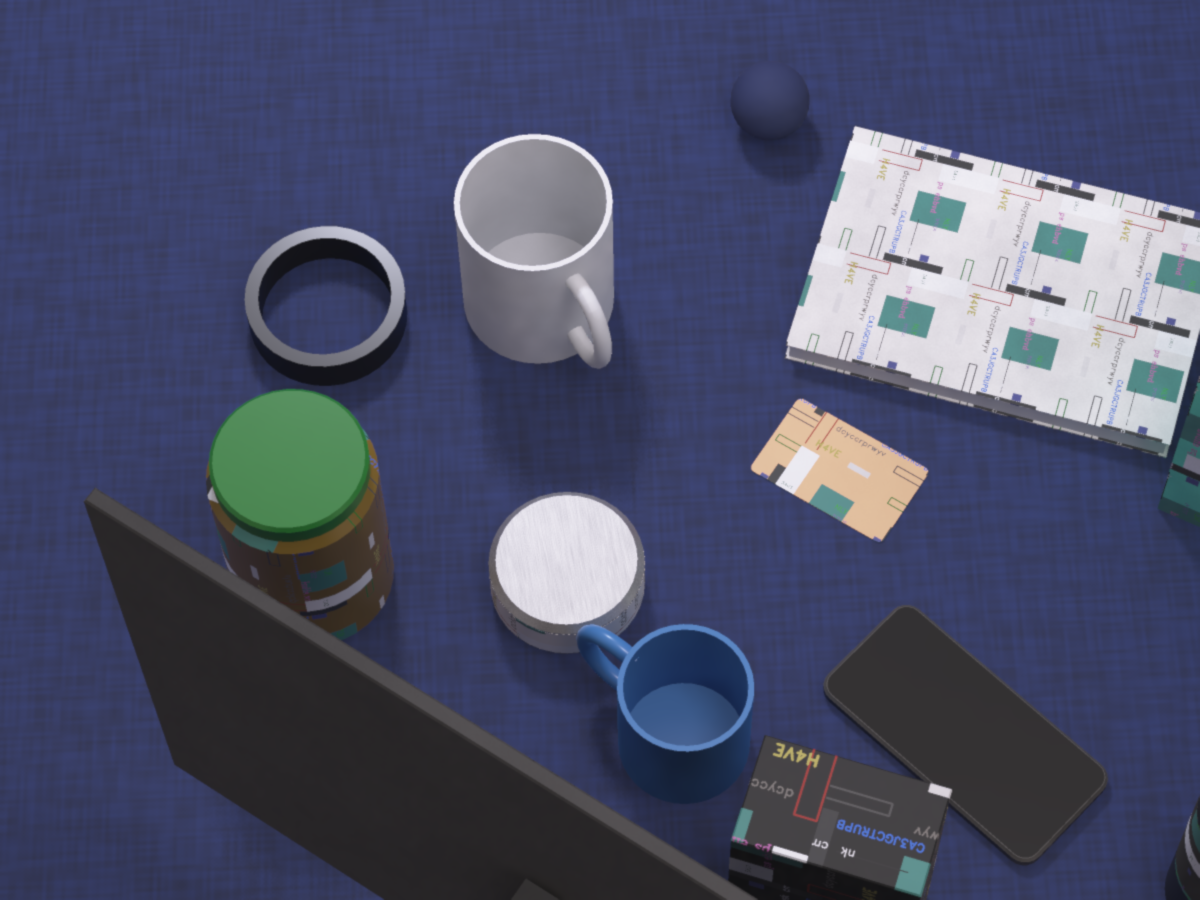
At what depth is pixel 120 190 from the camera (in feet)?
6.46

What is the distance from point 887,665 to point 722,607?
0.10m

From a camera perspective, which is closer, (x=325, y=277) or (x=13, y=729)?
(x=13, y=729)

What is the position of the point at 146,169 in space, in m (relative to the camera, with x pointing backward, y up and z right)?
(-1.976, 0.165, -0.267)

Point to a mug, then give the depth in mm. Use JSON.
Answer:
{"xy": [677, 708], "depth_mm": 1816}

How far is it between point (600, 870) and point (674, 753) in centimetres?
32.1

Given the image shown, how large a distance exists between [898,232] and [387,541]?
358 millimetres

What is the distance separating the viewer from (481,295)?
1870mm

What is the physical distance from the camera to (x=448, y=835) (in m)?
1.51

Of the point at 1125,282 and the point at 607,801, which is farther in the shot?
the point at 1125,282

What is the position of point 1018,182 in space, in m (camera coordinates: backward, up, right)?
(-1.947, 0.155, 0.243)

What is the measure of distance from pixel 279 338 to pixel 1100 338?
46.8 cm

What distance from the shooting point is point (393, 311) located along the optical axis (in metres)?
1.91

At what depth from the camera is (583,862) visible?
4.653 ft

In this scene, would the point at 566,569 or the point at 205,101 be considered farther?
the point at 205,101

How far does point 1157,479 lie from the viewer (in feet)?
6.16

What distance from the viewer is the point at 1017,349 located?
1.90 meters

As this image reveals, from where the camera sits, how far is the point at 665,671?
180.4cm
